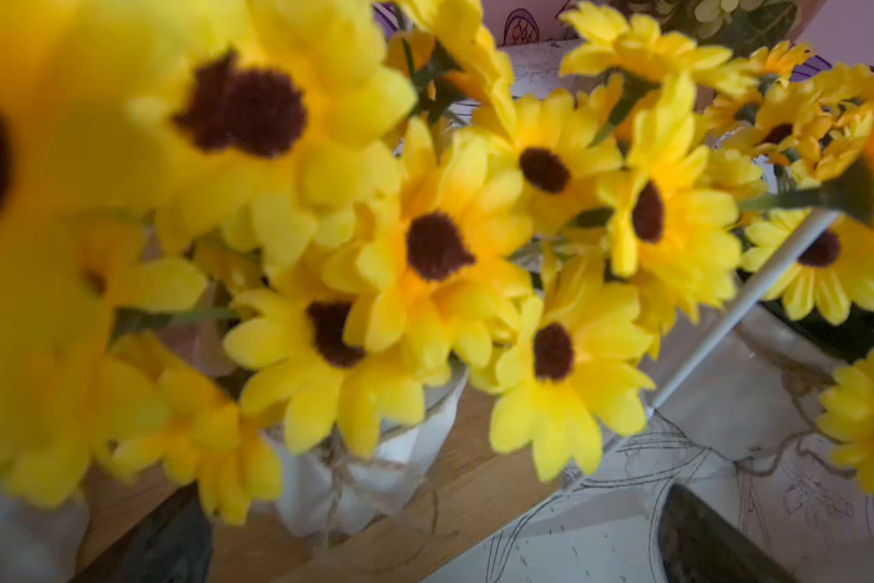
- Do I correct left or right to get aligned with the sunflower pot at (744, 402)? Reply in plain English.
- Aligning the TCP with the sunflower pot at (744, 402) requires a shift to the right.
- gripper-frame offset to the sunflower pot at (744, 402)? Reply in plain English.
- Measured from the fingertips in the tool frame, the sunflower pot at (744, 402) lies 0.140 m to the right, 0.060 m down and 0.091 m forward.
